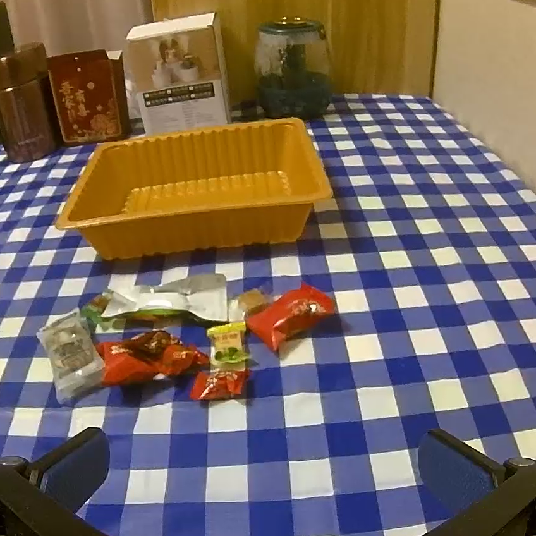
**Question:** I need the length of the red pillow pack at column 291, row 314.
A. 6.5 cm B. 3.1 cm
**Answer:** A

**Question:** Of the red wrapper at column 141, row 367 and the empty orange tray at column 315, row 179, which lies nearer to the camera?
A. the empty orange tray B. the red wrapper
**Answer:** B

**Question:** Compute the norm of the vector from the red pillow pack at column 291, row 314 to the red wrapper at column 141, row 367.
A. 6.4 cm B. 12.3 cm
**Answer:** B

**Question:** Judging by the image, how wide do you think the red pillow pack at column 291, row 314 is?
A. 1.3 cm B. 2.1 cm C. 3.5 cm
**Answer:** C

**Question:** Let me know the depth of the silver pouch at column 171, row 295.
A. 59.4 cm B. 41.3 cm
**Answer:** B

**Question:** Compute the norm of the vector from the yellow-green candy at column 228, row 347 to the small red candy at column 220, row 385.
A. 4.1 cm B. 0.7 cm C. 2.2 cm D. 1.2 cm
**Answer:** A

